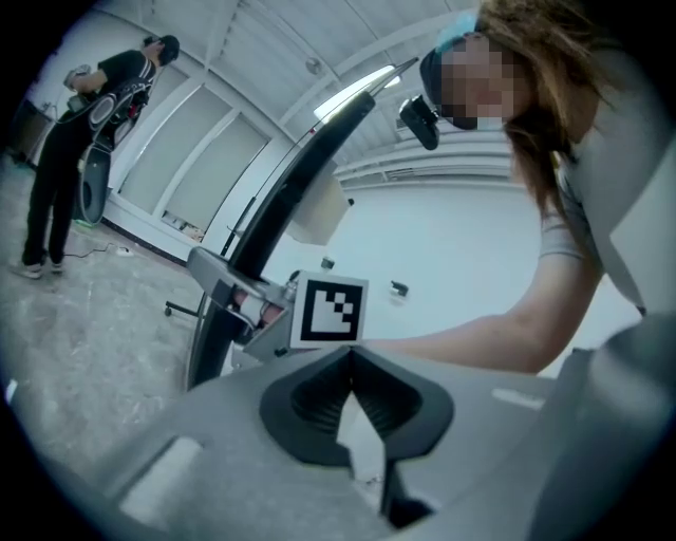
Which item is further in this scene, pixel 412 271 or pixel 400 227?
pixel 400 227

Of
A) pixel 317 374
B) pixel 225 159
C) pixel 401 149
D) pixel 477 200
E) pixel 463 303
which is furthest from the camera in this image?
pixel 225 159

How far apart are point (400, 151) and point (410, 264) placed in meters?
1.33

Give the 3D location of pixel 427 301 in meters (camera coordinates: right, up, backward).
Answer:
(0.742, -0.293, -1.303)

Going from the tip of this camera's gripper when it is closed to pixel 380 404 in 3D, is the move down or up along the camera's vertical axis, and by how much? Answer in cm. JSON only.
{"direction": "down", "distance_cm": 2.2}

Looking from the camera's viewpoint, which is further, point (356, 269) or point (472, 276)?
point (356, 269)

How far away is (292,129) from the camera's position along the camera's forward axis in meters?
2.07

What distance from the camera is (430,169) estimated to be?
1625mm

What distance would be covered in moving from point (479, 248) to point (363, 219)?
1.49 metres

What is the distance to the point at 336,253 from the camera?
2256 millimetres

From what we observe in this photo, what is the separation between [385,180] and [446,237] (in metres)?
1.29

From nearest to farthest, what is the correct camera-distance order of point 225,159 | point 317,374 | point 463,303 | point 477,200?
point 317,374 → point 463,303 → point 477,200 → point 225,159

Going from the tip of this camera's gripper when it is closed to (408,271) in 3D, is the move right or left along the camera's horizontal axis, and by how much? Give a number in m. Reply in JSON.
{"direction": "right", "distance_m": 0.637}

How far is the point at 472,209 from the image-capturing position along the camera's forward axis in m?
1.33

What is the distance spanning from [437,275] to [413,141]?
149.6cm

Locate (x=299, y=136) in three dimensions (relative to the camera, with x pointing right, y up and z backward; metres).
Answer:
(-0.759, 2.258, -2.191)

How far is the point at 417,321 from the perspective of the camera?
128.0 centimetres

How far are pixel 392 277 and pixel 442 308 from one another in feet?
1.88

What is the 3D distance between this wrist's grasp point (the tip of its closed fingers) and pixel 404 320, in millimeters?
1420

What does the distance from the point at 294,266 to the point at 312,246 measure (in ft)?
1.62

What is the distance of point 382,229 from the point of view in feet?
6.32

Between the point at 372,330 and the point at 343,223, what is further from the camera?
the point at 343,223

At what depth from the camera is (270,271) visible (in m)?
2.64

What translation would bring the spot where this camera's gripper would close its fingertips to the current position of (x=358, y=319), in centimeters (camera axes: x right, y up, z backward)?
(0.5, 1.0, -2.2)

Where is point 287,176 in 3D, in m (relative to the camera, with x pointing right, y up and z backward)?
(-0.063, 0.104, -0.159)

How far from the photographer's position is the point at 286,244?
9.025ft

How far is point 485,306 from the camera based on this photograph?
1.00 meters
